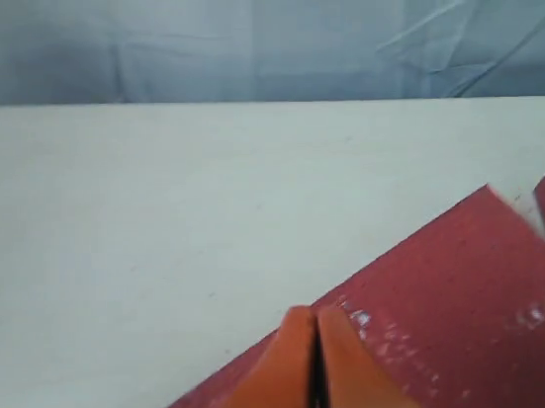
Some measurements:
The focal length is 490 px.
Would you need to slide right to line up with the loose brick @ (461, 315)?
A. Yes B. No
A
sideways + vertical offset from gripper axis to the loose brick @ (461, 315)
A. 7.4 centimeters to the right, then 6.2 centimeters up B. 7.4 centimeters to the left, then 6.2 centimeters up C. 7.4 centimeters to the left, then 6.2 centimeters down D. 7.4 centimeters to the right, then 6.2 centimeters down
D
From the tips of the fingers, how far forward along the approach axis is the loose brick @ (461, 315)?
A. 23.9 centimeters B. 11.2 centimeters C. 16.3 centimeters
B
